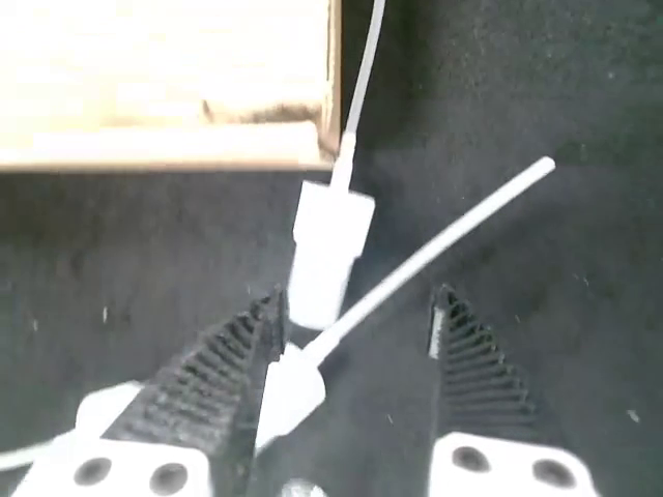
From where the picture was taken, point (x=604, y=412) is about 154 millimetres away.
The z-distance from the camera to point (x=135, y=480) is 71 millimetres.
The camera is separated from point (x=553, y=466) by 75 millimetres.
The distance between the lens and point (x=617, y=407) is 154 millimetres.
